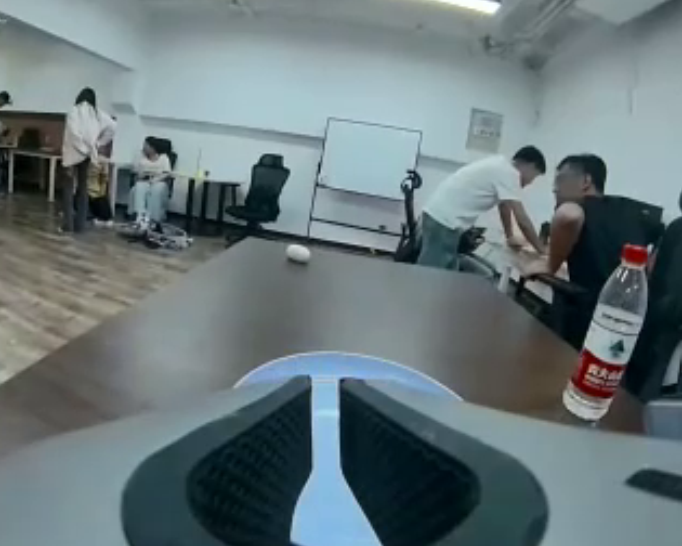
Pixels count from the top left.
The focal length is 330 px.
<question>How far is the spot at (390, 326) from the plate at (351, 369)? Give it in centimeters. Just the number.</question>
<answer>20.8</answer>
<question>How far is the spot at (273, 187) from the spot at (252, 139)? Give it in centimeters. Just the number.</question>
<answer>91.2</answer>
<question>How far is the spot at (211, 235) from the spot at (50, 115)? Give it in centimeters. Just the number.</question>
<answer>364.2</answer>
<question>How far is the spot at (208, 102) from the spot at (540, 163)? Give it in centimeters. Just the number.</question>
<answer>396.9</answer>
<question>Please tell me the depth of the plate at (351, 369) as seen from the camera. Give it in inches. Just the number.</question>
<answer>15.5</answer>
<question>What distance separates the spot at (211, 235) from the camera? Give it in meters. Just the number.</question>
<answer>3.819</answer>
